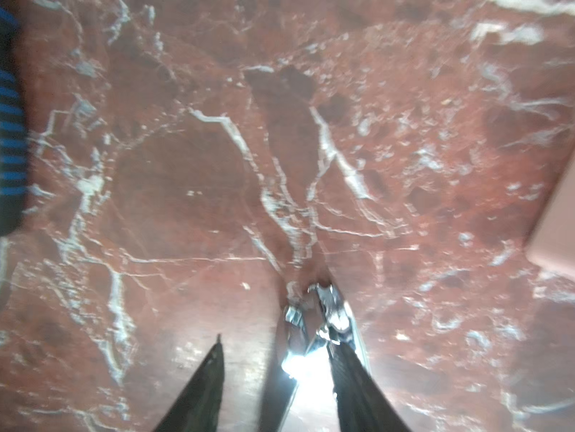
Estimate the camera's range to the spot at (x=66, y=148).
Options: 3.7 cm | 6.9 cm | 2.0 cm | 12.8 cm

12.8 cm

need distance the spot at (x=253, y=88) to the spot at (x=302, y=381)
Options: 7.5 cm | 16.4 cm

16.4 cm

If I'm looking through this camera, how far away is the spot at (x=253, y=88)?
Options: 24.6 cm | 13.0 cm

13.0 cm

